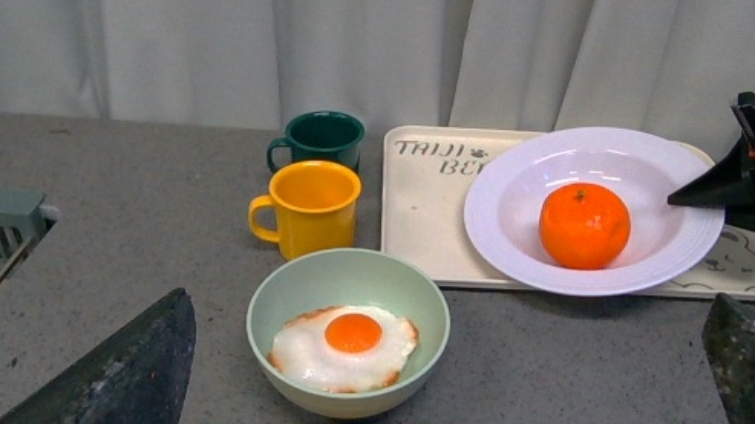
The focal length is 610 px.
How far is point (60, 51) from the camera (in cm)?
69.2
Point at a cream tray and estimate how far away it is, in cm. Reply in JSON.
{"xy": [431, 164], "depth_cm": 68.2}
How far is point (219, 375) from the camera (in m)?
0.428
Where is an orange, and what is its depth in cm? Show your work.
Location: (584, 221)
Opposite edges: (539, 225), (630, 225)
Span in pixels = 630 − 539 = 91 px
True span ≈ 7.4 cm
Distance = focal length × true span / span in pixels = 610 × 7.4 / 91 = 49.6 cm
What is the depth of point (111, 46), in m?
0.688
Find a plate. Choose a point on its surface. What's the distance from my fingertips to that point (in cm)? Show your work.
Where the fingertips would meet: at (450, 311), depth ≈ 10.2 cm
Plate: at (642, 167), depth ≈ 58.3 cm
Forward = object depth − fingertip depth = 58.3 − 10.2 = 48.1 cm
Right of the fingertips ≈ 23.3 cm
Down from the fingertips ≈ -5.0 cm
Total distance = √(forward² + right² + down²) = √(48.1² + 23.3² + (-5.0)²) = 53.7 cm
